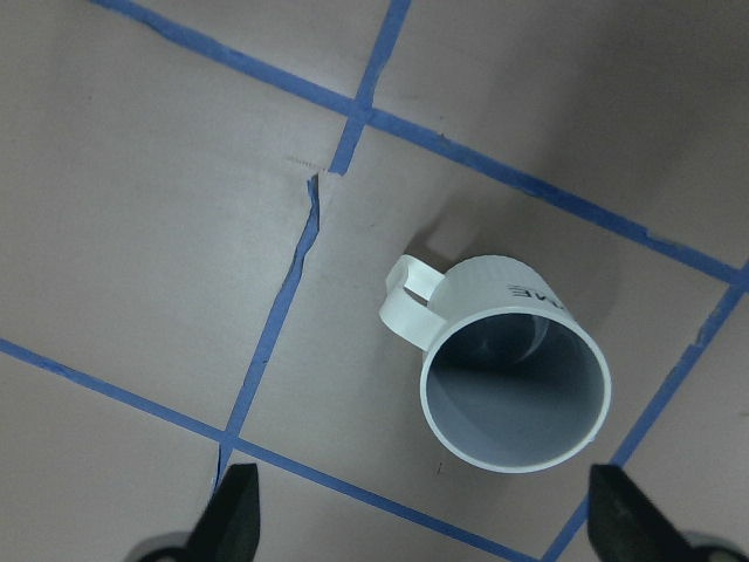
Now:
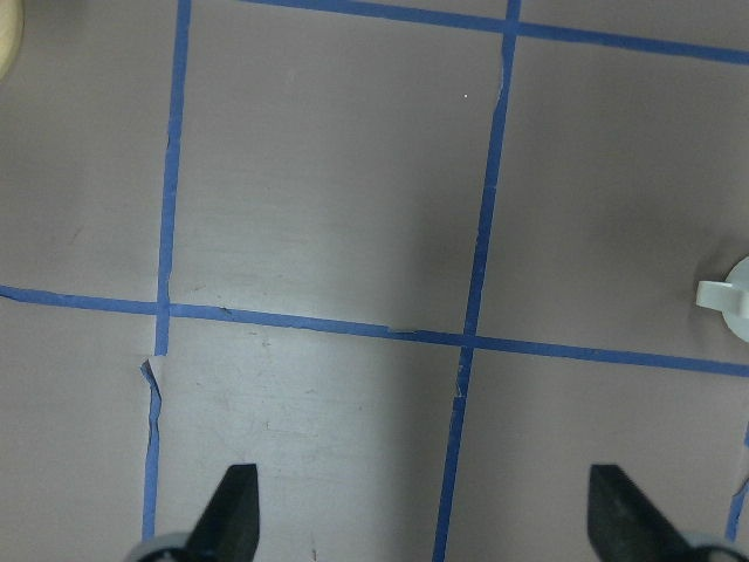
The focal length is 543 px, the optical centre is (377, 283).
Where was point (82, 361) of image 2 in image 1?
[232, 149]
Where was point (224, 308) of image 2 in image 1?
[442, 136]
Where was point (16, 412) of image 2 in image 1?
[130, 190]
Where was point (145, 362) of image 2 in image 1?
[314, 176]
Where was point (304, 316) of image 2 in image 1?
[544, 181]
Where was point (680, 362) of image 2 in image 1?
out of view
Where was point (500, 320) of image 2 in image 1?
out of view
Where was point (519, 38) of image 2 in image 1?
out of view
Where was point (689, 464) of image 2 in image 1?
out of view
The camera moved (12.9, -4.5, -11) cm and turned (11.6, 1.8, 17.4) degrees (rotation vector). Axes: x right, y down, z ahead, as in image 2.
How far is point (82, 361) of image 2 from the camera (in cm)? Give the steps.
In image 1: (232, 149)
Lens distortion: small
Without the rotation = (232, 149) rotated by (-11.6, -1.8, -17.4) degrees = (200, 310)
Disparity in x = 200 - 82 = 118 px
Pixels from centre = 200 - 377 = -177 px
Depth = (focal length * move right - pixels from centre * move ahead) / disparity = (543 * 12.9 - (-177) * (-11)) / 118 = (7004.7 - 1947) / 118 = 5057.7 / 118 = 42.9 cm
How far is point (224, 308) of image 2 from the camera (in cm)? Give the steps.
In image 1: (442, 136)
Lens distortion: small
Without the rotation = (442, 136) rotated by (-11.6, -1.8, -17.4) degrees = (394, 238)
Disparity in x = 394 - 224 = 170 px
Pixels from centre = 394 - 377 = 17 px
Depth = (focal length * move right - pixels from centre * move ahead) / disparity = (543 * 12.9 - 17 * (-11)) / 170 = (7004.7 - (-187)) / 170 = 7191.7 / 170 = 42.3 cm
